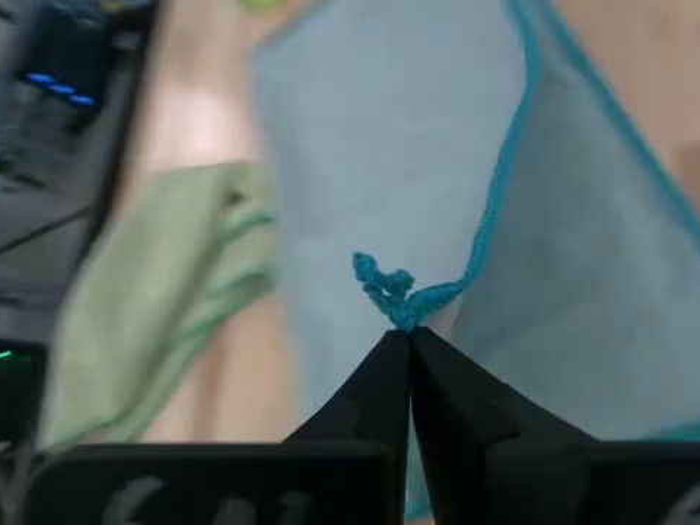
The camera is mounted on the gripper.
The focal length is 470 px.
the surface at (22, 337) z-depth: 261 centimetres
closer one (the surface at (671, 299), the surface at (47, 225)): The surface at (671, 299)
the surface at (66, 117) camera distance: 313 centimetres
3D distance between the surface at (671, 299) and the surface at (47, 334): 311 centimetres
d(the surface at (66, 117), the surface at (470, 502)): 373 centimetres
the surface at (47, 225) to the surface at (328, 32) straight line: 345 centimetres
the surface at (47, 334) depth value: 266 centimetres
